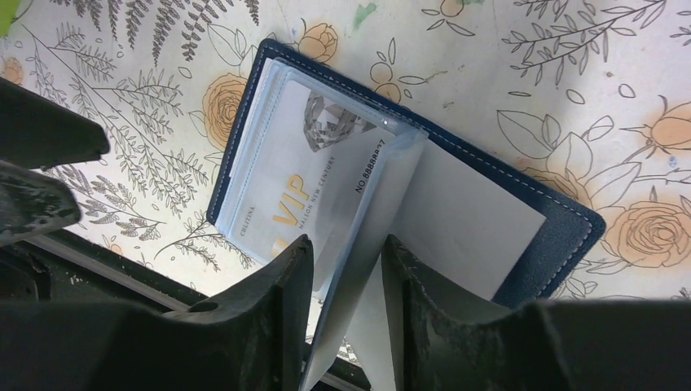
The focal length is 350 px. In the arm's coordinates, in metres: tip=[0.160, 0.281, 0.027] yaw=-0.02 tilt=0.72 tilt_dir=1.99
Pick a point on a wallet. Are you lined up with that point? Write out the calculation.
Wallet: pixel (344, 171)
Where the gripper would land if lowered vertically: (352, 237)
Gap right in the picture ≈ -0.004 m
Gap up in the picture ≈ 0.030 m
Picture right, in the arm's axes = (cos(yaw), sin(yaw)) = (cos(-0.02), sin(-0.02)) = (1.000, -0.020)
Picture up, in the arm's axes = (-sin(yaw), cos(yaw)) = (0.020, 1.000)
Move = gap right × picture right + gap up × picture up = -0.004 × (1.000, -0.020) + 0.030 × (0.020, 1.000) = (-0.003, 0.030) m
Goal = tip + move = (0.160, 0.281) + (-0.003, 0.030) = (0.157, 0.311) m
Distance to move = √((-0.003)² + 0.030²) = 0.030 m
Lined up (within 0.02 m)? 0.030 ≥ 0.02, so no
